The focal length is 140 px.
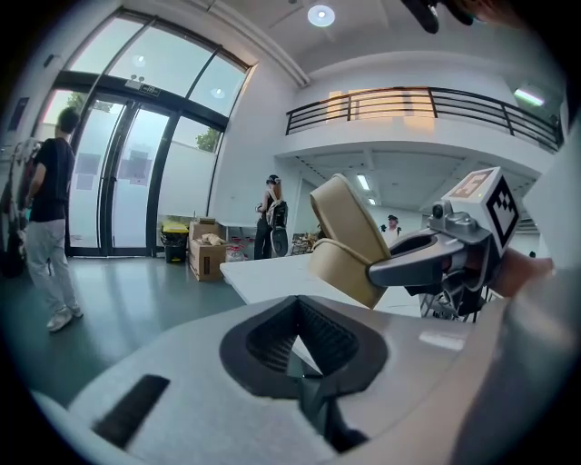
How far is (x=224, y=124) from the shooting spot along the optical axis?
6.860ft

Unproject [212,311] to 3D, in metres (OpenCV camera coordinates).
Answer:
(-0.785, 0.795, 1.120)

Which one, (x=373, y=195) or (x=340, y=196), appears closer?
(x=340, y=196)

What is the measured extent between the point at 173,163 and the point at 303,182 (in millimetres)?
3365

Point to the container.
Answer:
[349,239]

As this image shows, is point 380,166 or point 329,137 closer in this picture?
point 329,137

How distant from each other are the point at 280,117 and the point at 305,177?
5.784 feet

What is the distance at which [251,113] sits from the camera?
2248 millimetres

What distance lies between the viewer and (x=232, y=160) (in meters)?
2.253

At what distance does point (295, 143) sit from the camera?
2.617 m

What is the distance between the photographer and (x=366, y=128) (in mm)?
1768

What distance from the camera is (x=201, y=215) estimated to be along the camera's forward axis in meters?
2.248

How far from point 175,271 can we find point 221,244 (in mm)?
793

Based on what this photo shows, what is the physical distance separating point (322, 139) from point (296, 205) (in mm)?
1912

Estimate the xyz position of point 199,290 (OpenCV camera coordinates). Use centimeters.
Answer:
(-110.1, 69.6, 135.8)

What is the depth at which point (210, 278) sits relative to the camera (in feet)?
5.310

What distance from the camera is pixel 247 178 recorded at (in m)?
2.554
